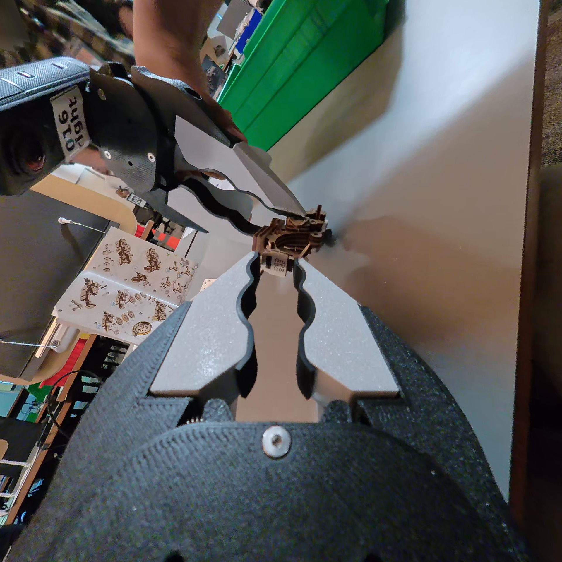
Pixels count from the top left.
The distance between the lens and point (460,370) is 10.0 cm.
From the camera's viewpoint, the farther of the small wooden model at (290,238) and point (109,454) is the small wooden model at (290,238).
Between point (163,325) and point (268,261), the one that comes first in depth is point (163,325).
When point (234,128) and point (507,109) are compared by camera distance, the farther is point (234,128).
In this image, the depth of point (550,225) is roughly 10.0 cm.
The direct distance between the small wooden model at (290,238) and point (163,325) works out to 10.7 cm.
Taking depth into account, point (268,261) and point (550,225) are 13.0 cm apart.
